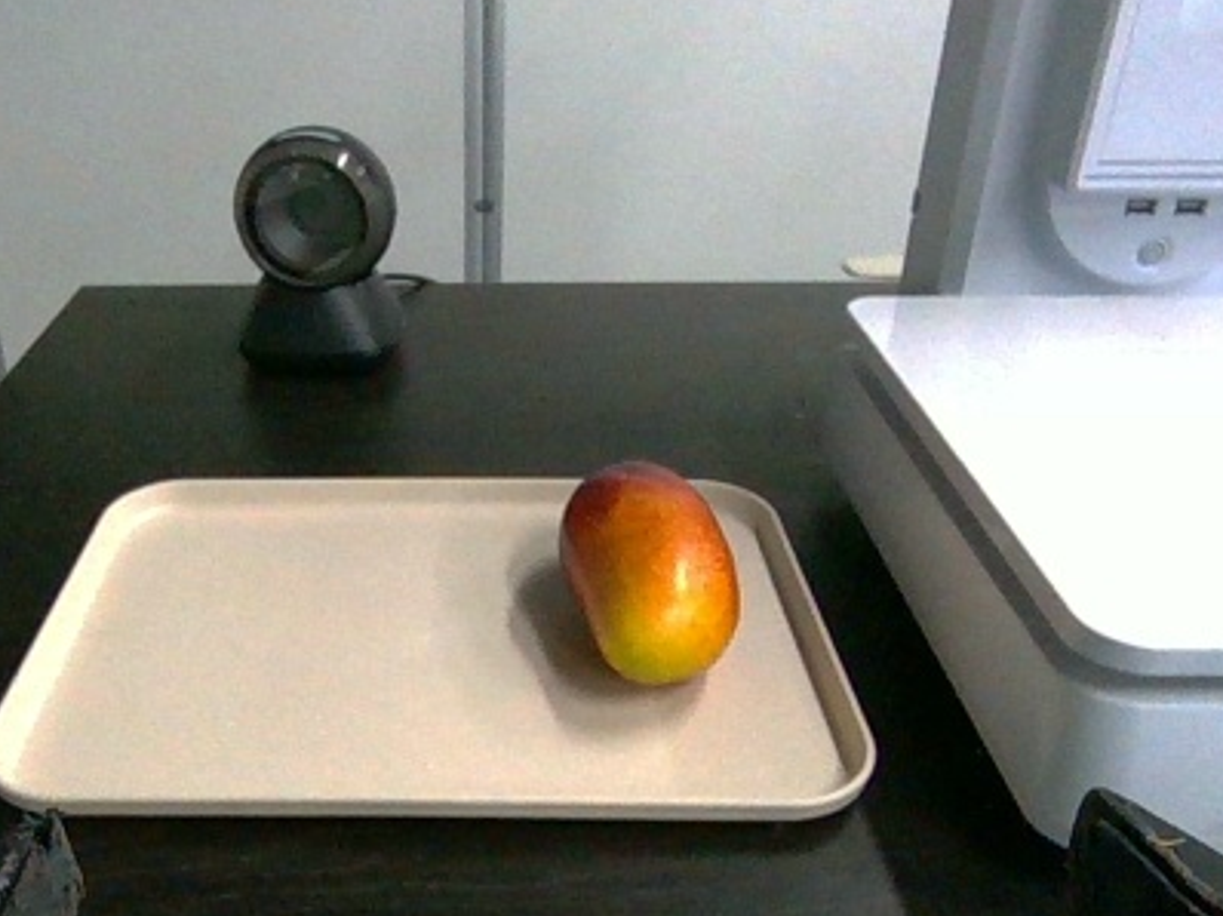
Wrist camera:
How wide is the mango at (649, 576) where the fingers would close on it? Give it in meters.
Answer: 0.059
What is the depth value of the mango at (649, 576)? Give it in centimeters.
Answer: 44.1
